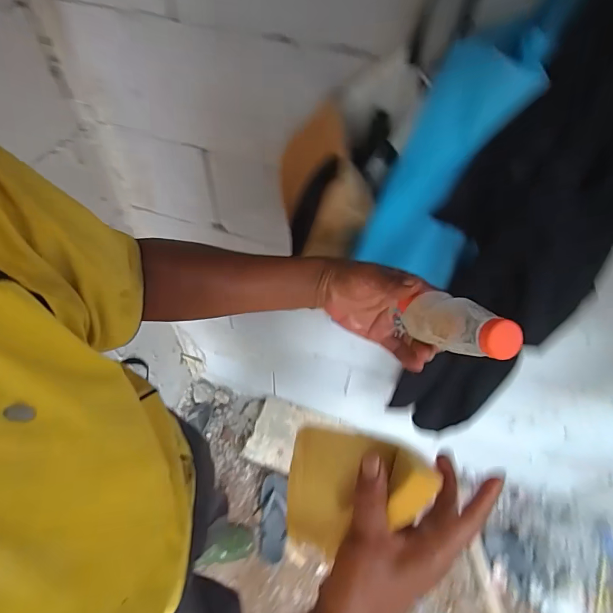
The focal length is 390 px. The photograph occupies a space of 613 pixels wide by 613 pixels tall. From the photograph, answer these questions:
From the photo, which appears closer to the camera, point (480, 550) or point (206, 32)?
point (206, 32)

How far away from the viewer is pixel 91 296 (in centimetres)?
29.1

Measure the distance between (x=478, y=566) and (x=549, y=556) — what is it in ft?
0.701

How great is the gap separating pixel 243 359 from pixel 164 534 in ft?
3.160

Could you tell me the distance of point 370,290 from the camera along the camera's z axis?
1.294ft

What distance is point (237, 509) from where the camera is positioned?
49.98 inches

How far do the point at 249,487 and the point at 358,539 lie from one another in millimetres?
1153

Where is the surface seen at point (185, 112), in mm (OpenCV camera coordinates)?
(-216, -348, 700)

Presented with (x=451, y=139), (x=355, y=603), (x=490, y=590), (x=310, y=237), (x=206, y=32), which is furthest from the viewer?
(x=490, y=590)

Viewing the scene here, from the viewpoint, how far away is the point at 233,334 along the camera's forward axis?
46.93 inches

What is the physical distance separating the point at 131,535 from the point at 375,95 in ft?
1.776

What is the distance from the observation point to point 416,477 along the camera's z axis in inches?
11.11

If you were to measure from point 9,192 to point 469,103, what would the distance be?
0.401 m

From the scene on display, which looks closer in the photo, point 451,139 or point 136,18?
point 451,139

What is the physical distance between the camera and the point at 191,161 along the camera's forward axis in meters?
0.771

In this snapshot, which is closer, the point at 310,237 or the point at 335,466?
the point at 335,466

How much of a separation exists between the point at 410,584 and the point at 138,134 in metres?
0.810

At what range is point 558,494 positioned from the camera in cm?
130.7

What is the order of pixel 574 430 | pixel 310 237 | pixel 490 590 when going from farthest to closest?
1. pixel 490 590
2. pixel 574 430
3. pixel 310 237

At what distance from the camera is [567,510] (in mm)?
1309

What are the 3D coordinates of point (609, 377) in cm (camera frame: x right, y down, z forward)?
(62.8, 14.7, 81.0)

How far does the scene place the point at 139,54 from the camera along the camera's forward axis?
0.624m

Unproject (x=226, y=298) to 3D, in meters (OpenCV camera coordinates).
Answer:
(-0.090, -0.009, 0.440)
